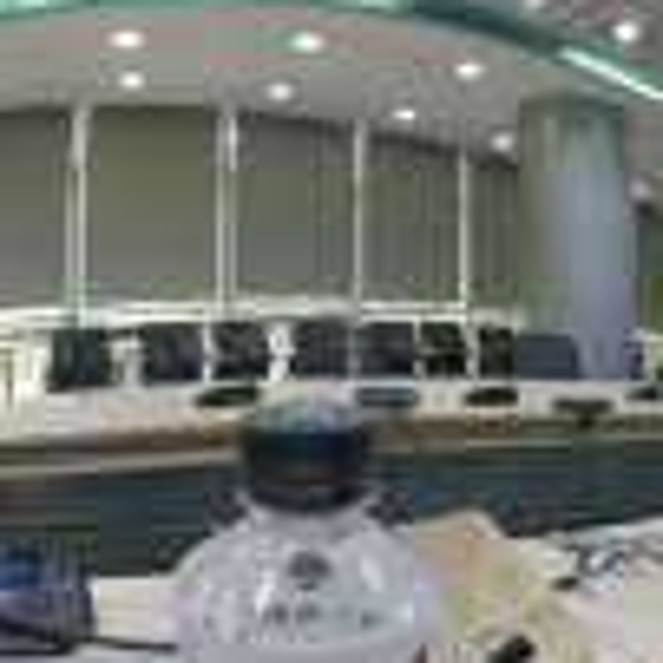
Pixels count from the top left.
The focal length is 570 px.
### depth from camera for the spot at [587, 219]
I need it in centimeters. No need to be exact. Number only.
421

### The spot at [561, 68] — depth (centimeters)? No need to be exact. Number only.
376

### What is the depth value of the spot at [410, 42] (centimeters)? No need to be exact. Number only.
371

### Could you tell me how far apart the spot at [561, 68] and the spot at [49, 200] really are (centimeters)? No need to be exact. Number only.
425

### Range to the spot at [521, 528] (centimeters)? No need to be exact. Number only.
200

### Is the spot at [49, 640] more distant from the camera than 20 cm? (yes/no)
Yes.

